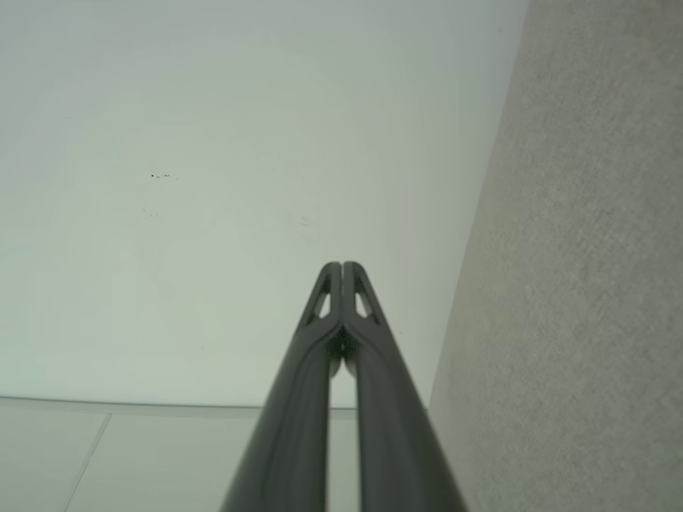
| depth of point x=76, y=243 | 0.71 m |
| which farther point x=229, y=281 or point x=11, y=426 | point x=11, y=426 |
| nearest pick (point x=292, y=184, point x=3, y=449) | point x=292, y=184 |
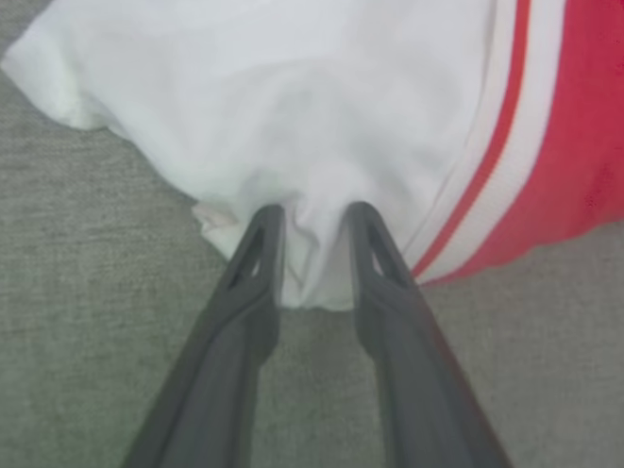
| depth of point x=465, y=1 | 0.11 m |
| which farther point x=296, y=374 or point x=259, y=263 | point x=296, y=374 |
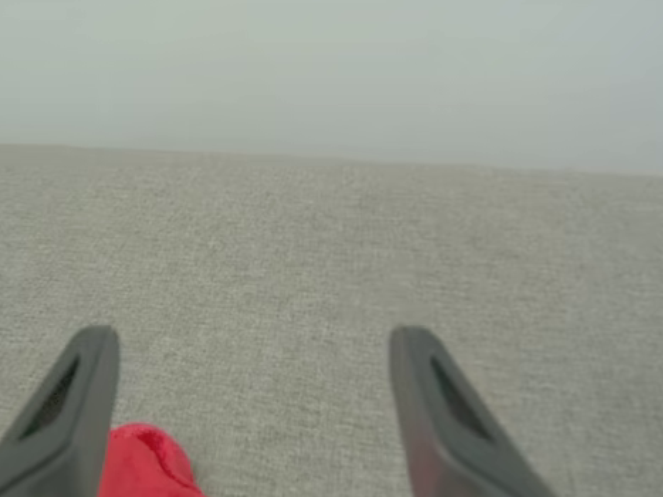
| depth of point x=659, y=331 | 0.31 m |
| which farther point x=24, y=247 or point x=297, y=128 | point x=297, y=128 |
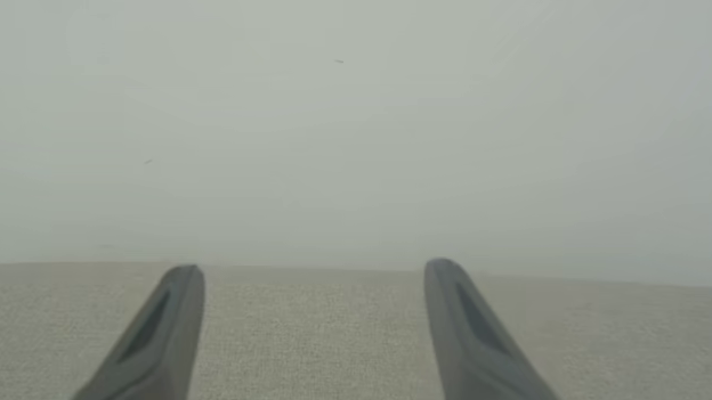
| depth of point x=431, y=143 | 0.62 m |
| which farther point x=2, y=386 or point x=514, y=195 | point x=514, y=195 |
